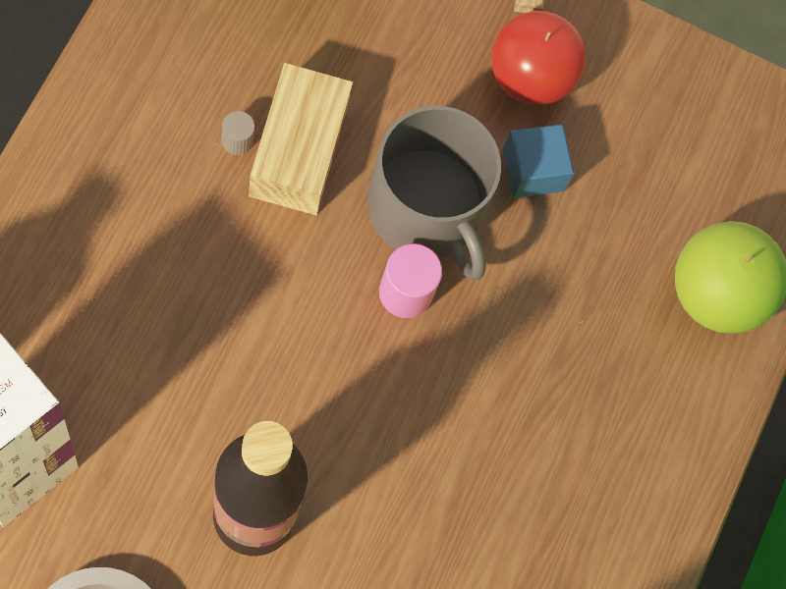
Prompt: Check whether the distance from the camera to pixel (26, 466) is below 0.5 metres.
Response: no

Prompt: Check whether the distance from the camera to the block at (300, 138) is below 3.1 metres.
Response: yes

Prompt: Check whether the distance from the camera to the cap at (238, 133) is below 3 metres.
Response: yes

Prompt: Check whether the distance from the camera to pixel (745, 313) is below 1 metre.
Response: no

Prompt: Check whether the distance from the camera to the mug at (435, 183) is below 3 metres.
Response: yes

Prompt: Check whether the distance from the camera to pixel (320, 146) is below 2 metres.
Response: yes

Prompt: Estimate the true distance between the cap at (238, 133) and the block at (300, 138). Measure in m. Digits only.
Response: 0.05

